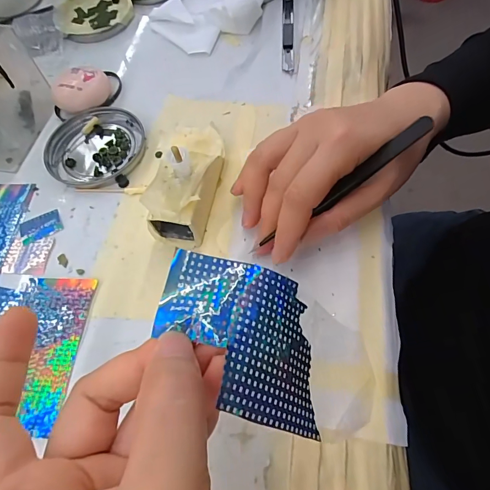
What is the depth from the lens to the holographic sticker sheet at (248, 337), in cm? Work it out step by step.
Edge pixels: (177, 250), (319, 440)
True span parallel to the image plane ≈ 9.8 cm
Apparent span = √((319 − 177)² + (440 − 250)²) = 237 px
Focal length ≈ 360 px
Distance = focal length × true span / apparent span = 360 × 9.8 / 237 = 14.9 cm
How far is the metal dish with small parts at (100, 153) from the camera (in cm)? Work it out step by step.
Edge pixels: (44, 147), (145, 147)
True span parallel to the image plane ≈ 8.3 cm
Apparent span = 145 − 44 = 101 px
Distance = focal length × true span / apparent span = 360 × 8.3 / 101 = 29.6 cm
